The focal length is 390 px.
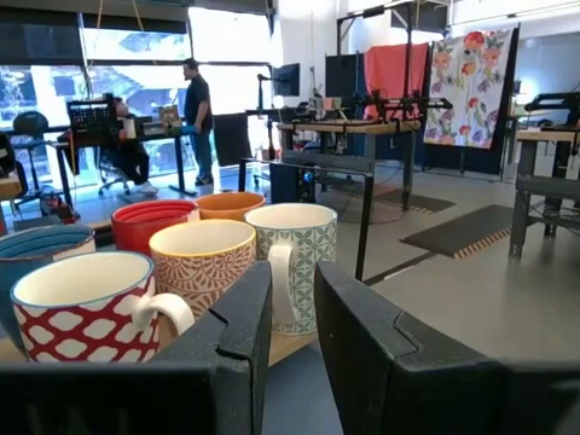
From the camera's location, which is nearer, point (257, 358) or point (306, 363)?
point (257, 358)

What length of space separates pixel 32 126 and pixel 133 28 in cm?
136.6

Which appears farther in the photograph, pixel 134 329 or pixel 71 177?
pixel 71 177

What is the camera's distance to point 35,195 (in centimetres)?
330.6

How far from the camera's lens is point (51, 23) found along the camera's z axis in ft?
11.070

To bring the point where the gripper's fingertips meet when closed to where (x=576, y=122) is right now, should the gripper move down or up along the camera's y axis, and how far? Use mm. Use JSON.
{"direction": "up", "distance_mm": 598}

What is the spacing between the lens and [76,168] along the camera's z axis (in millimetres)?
3110

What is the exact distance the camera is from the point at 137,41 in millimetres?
3737

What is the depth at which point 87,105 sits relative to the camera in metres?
2.910

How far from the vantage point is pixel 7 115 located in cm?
336.7

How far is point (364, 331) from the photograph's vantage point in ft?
0.239

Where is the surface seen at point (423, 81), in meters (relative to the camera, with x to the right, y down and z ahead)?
(1.372, -1.406, 4.129)

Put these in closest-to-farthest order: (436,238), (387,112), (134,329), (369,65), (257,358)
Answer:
1. (257,358)
2. (134,329)
3. (436,238)
4. (387,112)
5. (369,65)

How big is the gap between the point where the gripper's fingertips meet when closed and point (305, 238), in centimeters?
21.6

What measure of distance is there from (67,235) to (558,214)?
9.592 feet

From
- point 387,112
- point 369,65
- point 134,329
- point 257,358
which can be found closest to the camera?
point 257,358

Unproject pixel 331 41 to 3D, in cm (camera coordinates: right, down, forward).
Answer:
(46.5, -199.6, 446.5)

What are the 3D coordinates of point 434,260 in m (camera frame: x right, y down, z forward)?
(0.898, 0.268, 2.513)

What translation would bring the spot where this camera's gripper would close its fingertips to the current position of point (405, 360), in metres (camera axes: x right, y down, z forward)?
(0.014, 0.004, -0.049)

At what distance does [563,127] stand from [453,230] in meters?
0.953

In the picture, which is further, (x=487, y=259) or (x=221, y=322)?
(x=487, y=259)

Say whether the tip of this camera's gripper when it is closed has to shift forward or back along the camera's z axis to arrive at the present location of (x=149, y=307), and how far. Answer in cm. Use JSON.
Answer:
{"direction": "forward", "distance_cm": 12.2}

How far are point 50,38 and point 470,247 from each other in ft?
12.892

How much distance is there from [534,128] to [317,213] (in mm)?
2665

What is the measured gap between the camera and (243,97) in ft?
14.209

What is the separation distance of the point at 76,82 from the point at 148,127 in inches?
46.00

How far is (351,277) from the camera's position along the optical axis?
9.6 cm
